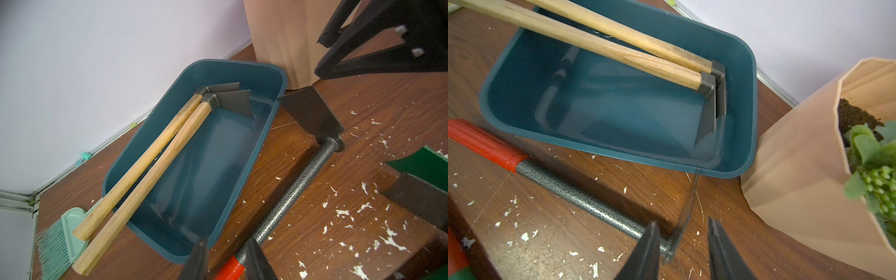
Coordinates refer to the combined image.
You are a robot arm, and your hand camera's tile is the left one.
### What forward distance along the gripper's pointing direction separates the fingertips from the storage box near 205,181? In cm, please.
18.9 cm or so.

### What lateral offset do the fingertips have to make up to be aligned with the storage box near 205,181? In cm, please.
Best guess: 3.6 cm to the left.

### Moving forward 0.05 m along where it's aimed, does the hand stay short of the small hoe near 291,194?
Yep

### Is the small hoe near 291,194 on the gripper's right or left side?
right

